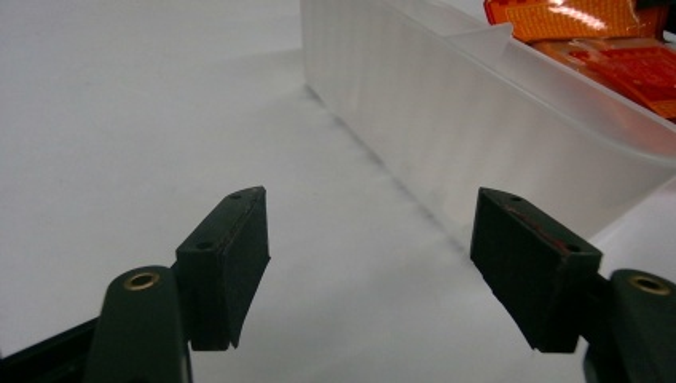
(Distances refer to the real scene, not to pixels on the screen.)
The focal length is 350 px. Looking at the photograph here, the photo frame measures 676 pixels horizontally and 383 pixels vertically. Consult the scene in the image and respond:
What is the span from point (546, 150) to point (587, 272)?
0.068 metres

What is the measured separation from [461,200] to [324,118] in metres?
0.122

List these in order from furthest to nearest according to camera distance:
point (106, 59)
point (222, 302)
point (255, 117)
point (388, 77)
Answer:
point (106, 59) → point (255, 117) → point (388, 77) → point (222, 302)

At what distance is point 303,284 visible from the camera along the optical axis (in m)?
0.162

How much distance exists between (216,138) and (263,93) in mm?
62

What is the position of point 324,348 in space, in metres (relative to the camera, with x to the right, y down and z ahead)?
(-0.006, 0.065, 0.144)

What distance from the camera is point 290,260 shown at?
0.170 metres

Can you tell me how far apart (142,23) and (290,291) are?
31.1 cm

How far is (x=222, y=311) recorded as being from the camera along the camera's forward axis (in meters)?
0.070

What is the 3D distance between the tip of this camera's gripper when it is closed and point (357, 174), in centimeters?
10.5

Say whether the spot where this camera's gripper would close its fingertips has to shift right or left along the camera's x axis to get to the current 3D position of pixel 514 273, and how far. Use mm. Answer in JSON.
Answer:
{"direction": "right", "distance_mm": 33}

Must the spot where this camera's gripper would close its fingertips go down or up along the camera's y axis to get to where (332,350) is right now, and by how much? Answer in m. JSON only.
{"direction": "down", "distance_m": 0.059}

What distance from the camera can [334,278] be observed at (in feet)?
0.546

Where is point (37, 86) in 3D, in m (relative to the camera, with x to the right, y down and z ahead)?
(-0.213, -0.074, 0.243)

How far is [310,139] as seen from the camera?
0.235 m

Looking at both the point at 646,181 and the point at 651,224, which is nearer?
the point at 646,181

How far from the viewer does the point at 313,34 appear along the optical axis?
0.771 ft

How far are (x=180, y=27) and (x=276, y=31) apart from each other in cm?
9.0

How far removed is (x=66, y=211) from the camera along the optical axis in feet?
0.576

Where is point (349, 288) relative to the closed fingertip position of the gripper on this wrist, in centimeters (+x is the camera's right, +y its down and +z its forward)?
(-0.4, 3.8, 5.0)

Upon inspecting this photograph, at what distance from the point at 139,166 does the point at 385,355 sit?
169 millimetres

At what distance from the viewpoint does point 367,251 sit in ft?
0.588

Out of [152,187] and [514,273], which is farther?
[152,187]

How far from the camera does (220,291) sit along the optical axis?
0.069m

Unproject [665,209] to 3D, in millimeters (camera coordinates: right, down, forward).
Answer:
(217, 12, 227)

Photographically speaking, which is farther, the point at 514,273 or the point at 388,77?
the point at 388,77

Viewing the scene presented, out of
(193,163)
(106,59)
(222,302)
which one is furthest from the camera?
(106,59)
